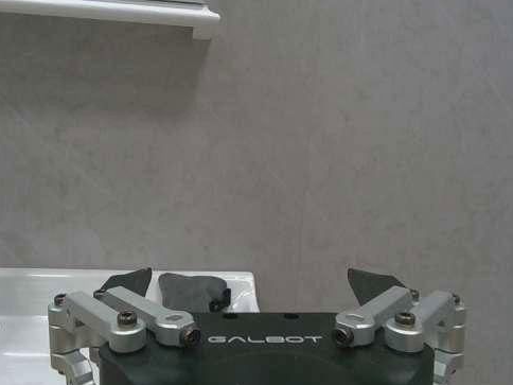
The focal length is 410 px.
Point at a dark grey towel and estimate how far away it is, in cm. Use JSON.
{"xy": [198, 294], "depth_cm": 58.4}
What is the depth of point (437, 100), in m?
0.664
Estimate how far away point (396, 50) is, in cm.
64.3
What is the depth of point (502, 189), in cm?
70.3
